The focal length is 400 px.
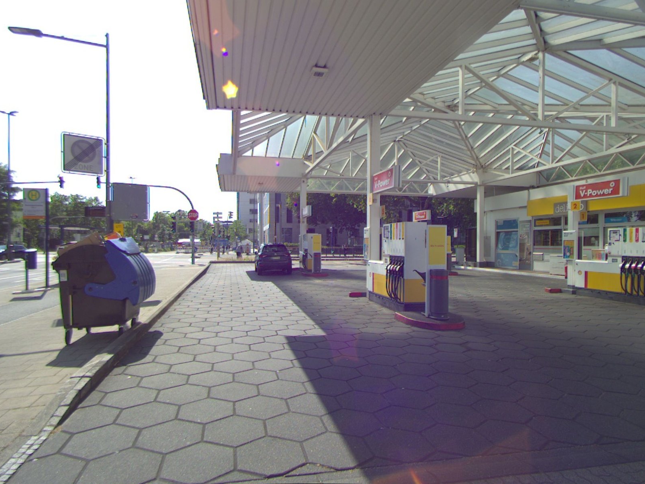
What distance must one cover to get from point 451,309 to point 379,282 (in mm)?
2274

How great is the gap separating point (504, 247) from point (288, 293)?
1717 cm

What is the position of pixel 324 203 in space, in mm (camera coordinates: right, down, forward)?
(386, -6563, 70568)

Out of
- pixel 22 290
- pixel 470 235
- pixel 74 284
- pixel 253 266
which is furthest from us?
pixel 470 235

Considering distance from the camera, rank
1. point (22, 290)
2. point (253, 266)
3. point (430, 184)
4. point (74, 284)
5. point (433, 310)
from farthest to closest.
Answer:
point (430, 184)
point (253, 266)
point (22, 290)
point (433, 310)
point (74, 284)

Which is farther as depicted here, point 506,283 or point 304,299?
point 506,283

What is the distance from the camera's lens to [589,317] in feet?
26.7

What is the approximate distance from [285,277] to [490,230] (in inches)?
611

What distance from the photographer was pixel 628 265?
10.7m

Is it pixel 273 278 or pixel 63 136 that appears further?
pixel 273 278

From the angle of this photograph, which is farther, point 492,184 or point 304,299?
point 492,184

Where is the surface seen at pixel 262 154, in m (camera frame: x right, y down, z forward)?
(-3.22, -4.48, 21.11)

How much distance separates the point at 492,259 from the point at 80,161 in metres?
21.9

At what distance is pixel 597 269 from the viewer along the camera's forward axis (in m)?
11.6

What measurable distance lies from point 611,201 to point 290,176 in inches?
610

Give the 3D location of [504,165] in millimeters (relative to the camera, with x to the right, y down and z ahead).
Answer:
(11127, -4470, 24525)

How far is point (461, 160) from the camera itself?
24.3 m

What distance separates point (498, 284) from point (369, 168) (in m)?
6.00

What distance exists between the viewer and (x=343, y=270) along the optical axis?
18712 mm

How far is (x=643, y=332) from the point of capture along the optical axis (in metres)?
6.97

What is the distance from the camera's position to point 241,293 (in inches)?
415

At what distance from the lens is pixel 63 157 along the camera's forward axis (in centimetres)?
1070

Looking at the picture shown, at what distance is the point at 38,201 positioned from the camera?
1394cm
